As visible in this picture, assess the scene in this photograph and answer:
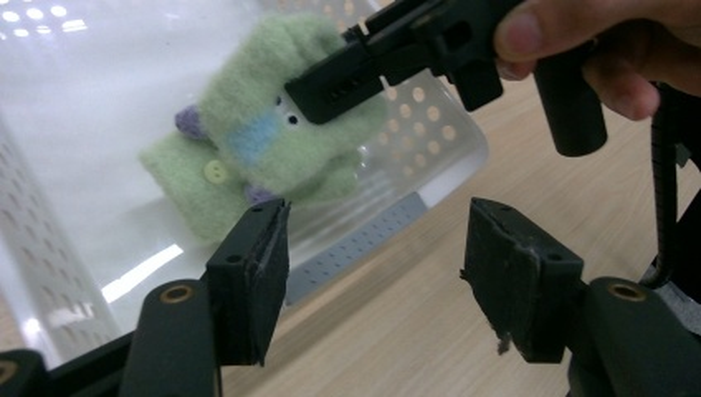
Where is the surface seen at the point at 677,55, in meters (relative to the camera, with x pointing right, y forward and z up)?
(0.129, 0.140, 0.056)

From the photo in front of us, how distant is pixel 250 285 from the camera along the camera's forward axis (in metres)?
0.07

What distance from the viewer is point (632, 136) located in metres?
0.44

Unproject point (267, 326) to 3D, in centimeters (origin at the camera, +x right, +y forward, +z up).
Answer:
(-1.8, 7.9, -2.9)

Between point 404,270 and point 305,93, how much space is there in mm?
140

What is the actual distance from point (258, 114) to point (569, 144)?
156 millimetres

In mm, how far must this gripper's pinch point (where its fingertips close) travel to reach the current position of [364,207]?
142

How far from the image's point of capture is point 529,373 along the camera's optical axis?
0.794ft

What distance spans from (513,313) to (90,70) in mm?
268

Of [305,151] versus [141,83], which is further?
[141,83]

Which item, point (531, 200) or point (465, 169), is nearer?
point (465, 169)

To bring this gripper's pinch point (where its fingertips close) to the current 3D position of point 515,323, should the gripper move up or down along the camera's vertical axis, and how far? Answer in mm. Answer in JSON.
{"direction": "down", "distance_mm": 20}

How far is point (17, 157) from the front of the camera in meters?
0.18

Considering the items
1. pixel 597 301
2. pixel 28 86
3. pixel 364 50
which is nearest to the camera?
pixel 597 301

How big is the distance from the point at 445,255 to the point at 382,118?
0.423ft

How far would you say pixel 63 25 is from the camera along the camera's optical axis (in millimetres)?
230

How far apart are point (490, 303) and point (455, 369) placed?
6.39 inches

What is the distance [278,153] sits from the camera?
6.24 inches

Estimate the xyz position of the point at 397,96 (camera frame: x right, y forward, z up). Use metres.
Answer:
(0.031, 0.225, 0.063)

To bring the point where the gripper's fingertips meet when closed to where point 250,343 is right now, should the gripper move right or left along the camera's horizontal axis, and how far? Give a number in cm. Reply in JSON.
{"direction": "left", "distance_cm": 3.0}

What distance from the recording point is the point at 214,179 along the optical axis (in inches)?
6.77

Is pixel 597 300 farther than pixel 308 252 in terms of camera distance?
No

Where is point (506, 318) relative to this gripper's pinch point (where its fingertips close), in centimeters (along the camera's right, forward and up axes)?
(2.5, -3.3, -2.0)

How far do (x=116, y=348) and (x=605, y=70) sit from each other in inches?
7.42

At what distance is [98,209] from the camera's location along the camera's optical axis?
191 mm

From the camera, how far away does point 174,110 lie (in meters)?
0.23

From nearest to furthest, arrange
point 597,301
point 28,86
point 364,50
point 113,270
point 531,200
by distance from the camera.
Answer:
point 597,301, point 364,50, point 113,270, point 28,86, point 531,200
